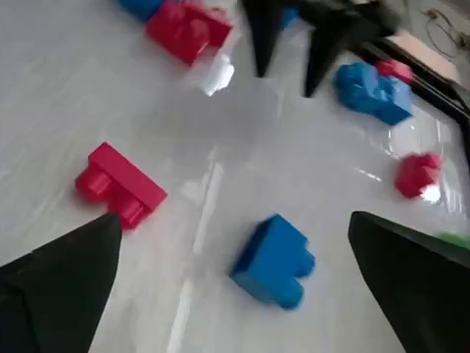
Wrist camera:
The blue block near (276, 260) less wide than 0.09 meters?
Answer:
yes
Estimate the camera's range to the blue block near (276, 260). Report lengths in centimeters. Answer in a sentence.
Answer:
In camera coordinates, the blue block near (276, 260) has a depth of 26.7 centimeters.
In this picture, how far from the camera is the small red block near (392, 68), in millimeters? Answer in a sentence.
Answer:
Looking through the camera, the small red block near (392, 68) is about 477 millimeters away.
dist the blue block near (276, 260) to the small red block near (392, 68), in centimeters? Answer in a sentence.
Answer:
distance from the blue block near (276, 260) to the small red block near (392, 68) is roughly 38.6 centimeters
